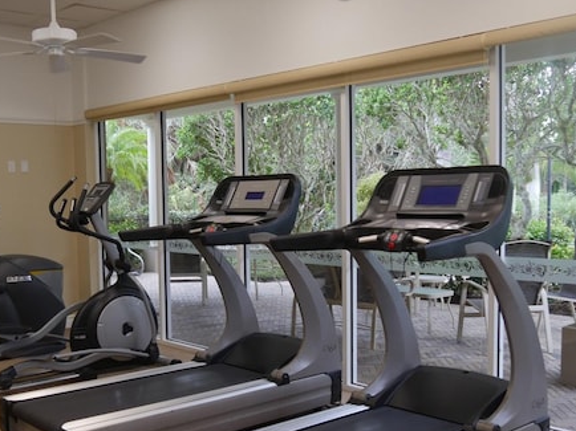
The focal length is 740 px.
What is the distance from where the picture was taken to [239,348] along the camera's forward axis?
4.84 meters

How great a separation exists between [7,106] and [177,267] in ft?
7.68

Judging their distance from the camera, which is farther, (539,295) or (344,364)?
(344,364)

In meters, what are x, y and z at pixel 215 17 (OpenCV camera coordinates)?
(-0.58, -1.57, 5.91)

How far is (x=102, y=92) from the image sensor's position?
7.19 meters

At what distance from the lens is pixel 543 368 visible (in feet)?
11.8

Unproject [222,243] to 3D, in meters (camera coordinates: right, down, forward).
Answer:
(-0.39, 0.16, 4.33)

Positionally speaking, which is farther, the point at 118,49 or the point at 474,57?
the point at 118,49

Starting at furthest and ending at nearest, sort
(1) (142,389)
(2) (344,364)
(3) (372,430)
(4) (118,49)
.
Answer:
1. (4) (118,49)
2. (2) (344,364)
3. (1) (142,389)
4. (3) (372,430)

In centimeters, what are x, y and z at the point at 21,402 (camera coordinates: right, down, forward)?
(-148, 104, 395)

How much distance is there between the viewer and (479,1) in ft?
14.0

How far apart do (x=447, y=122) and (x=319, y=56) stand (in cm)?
103

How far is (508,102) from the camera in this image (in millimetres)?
4328

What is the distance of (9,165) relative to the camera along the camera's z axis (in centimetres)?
707

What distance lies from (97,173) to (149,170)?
788 millimetres

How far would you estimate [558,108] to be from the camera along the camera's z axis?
4.15m

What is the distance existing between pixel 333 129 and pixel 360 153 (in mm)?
307

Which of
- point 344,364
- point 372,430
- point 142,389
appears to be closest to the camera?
point 372,430

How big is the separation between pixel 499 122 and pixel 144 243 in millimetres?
3797

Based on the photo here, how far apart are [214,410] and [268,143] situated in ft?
8.10

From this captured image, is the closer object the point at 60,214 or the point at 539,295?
the point at 539,295

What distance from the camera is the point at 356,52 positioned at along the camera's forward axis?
4.88 meters

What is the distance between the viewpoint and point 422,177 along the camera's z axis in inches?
152
